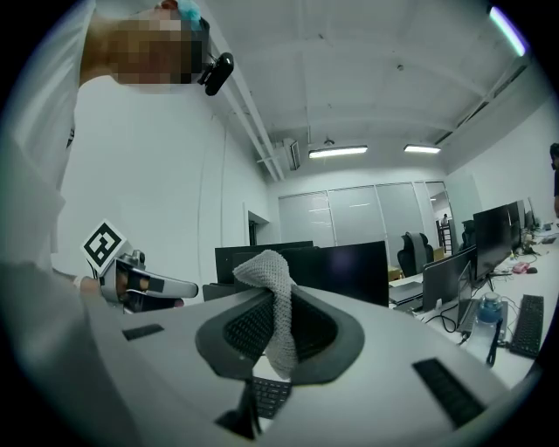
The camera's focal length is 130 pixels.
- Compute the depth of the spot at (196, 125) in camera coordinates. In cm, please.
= 100.8
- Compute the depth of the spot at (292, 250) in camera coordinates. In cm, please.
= 43.1
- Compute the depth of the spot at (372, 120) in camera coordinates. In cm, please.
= 202.7
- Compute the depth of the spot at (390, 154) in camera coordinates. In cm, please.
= 278.2
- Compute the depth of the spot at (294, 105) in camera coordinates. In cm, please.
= 197.4
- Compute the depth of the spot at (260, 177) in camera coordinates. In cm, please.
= 294.3
